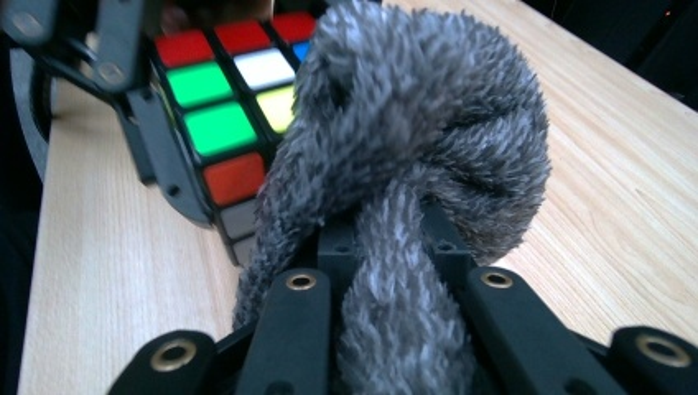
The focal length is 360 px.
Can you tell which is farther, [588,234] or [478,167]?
[588,234]

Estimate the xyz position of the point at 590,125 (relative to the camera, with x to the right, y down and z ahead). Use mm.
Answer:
(236, -69, 346)

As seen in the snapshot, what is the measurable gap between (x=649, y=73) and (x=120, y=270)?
5.614ft

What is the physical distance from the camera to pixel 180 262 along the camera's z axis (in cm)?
20.4

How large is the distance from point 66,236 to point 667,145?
0.493 metres

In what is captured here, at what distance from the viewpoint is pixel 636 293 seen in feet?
0.750

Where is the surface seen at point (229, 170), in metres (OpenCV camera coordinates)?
(-0.030, -0.007, 0.089)

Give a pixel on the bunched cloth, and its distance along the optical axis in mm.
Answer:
(412, 148), 72 mm

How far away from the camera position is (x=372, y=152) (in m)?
0.069

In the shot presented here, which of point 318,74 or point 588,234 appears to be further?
point 588,234

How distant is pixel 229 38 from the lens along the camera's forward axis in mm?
111

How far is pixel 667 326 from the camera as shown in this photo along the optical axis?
21.6 centimetres

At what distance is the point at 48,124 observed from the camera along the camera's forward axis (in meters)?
0.257

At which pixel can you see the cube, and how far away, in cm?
[223,106], 9.3 cm

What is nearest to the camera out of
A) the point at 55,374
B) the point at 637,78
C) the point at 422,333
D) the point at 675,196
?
the point at 422,333

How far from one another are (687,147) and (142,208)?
0.475 metres

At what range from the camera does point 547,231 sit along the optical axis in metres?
0.253

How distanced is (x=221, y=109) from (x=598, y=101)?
0.422 m

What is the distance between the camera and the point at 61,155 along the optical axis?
0.795 feet
